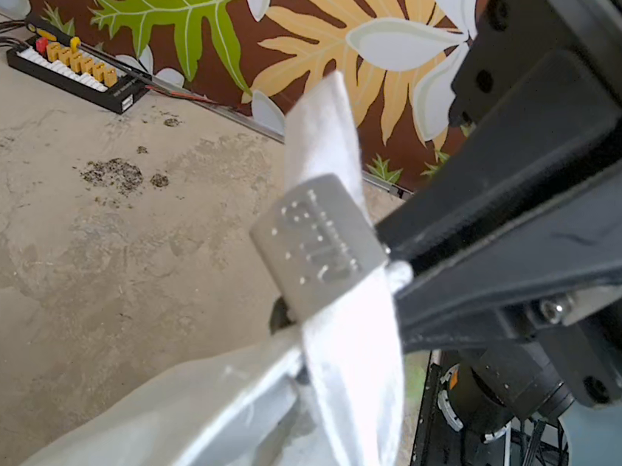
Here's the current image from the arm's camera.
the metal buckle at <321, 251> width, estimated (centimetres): 2.0
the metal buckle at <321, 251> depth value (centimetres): 8.8
